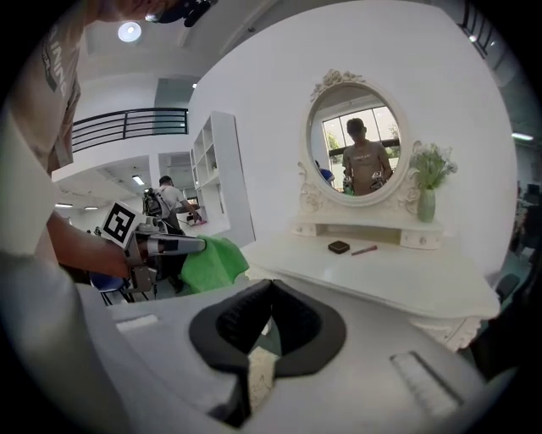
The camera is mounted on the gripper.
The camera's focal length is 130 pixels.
Operator: Can you tell me whether the point at [337, 280] or the point at [225, 259] is closer to the camera?
Robot: Out of the point at [337, 280] and the point at [225, 259], closest to the camera is the point at [225, 259].
Operator: Next, the distance between the point at [337, 280] and the point at [157, 157]. Answer in cm. A rough figure will do.
Robot: The distance separating the point at [337, 280] and the point at [157, 157] is roughly 343 cm.
Operator: The point at [194, 166] and the point at [253, 177]: which of them is farther from the lens?
Robot: Measured from the camera, the farther of the point at [194, 166] and the point at [253, 177] is the point at [194, 166].
Operator: How far away does the point at [199, 191] sit from the point where this was shot? Answer in cm. A rough figure will do.
Robot: The point at [199, 191] appears at a camera distance of 171 cm.
Operator: So how much further back is the point at [157, 157] than the point at [228, 146], then? Answer in cm. A rough figure will do.
Robot: Behind the point at [228, 146], at a greater camera distance, sits the point at [157, 157], by 93 cm.
Operator: how far the point at [225, 259] from the point at [253, 177]
Answer in cm. A rough figure will do.
Robot: As the crow flies, the point at [225, 259] to the point at [253, 177] is 96 cm.
